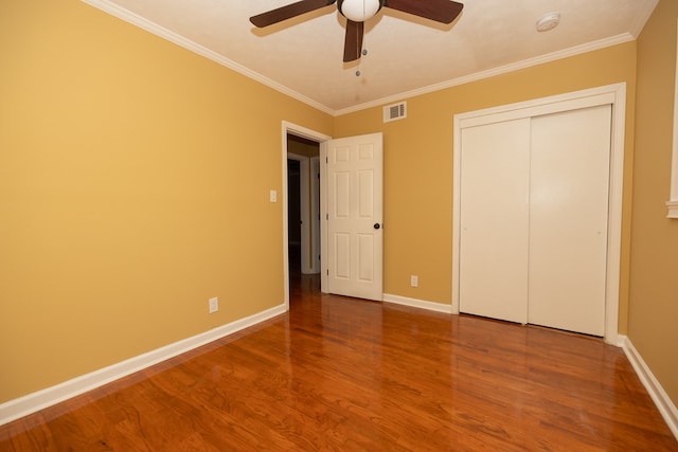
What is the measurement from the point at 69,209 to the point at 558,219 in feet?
12.2

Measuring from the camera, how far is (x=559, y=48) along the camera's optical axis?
246 centimetres

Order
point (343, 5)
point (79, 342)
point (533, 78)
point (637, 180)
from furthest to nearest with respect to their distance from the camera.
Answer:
1. point (533, 78)
2. point (637, 180)
3. point (79, 342)
4. point (343, 5)

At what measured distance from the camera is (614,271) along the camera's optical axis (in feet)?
7.80

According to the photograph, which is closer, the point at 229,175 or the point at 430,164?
the point at 229,175

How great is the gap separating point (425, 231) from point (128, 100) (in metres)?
2.93

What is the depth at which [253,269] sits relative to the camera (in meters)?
2.94

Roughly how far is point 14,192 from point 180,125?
108 centimetres

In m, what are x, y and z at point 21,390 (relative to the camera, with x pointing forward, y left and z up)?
(1.61, 1.77, -0.91)

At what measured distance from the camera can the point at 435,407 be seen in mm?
1651

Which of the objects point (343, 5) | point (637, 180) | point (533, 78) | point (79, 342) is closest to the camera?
point (343, 5)

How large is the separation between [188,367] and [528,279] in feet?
9.94

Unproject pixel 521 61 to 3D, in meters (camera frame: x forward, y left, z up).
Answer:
(2.67, -1.69, 1.52)

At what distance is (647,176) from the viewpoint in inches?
78.5

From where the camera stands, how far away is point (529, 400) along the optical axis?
170 cm

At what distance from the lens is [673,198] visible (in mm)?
1587

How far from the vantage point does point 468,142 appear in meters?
3.02

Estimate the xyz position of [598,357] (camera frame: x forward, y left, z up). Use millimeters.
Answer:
(2195, -1962, -995)

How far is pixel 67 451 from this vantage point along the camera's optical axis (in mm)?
1374

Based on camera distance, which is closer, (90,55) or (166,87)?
(90,55)

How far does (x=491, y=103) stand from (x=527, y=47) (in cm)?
53

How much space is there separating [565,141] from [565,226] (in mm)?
752

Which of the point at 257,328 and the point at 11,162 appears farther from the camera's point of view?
the point at 257,328
